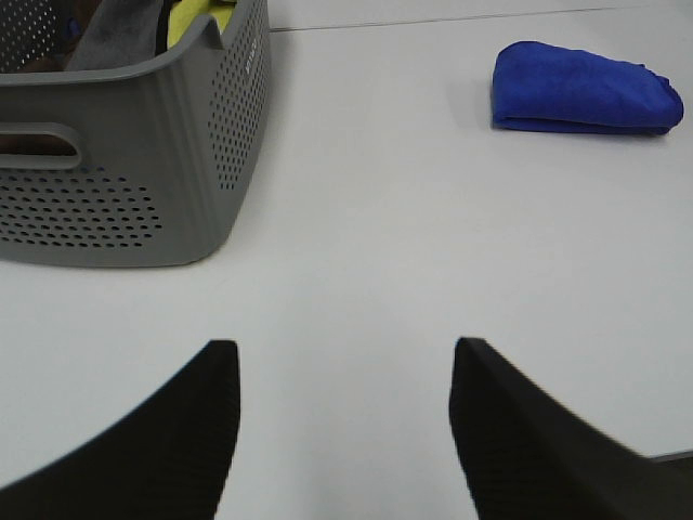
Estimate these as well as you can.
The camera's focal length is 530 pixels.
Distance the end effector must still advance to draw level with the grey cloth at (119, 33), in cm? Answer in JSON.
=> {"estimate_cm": 38.0}
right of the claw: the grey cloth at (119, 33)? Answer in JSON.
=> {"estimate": false}
